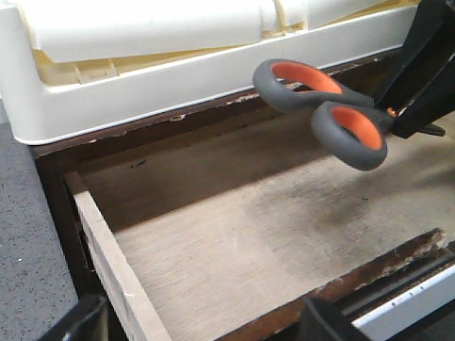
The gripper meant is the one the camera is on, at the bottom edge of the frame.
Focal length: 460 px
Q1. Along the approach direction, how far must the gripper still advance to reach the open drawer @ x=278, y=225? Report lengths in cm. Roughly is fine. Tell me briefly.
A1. Roughly 21 cm ahead of the tips.

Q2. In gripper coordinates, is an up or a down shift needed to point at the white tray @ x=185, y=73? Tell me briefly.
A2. It's up in the gripper's frame.

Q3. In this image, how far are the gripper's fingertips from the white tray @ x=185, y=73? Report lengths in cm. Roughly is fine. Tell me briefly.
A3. 19 cm in a straight line.

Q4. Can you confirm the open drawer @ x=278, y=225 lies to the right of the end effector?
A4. yes

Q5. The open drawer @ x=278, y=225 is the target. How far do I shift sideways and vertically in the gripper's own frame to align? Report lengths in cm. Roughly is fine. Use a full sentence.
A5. It's 6 cm to the right and 6 cm down in the gripper's frame.

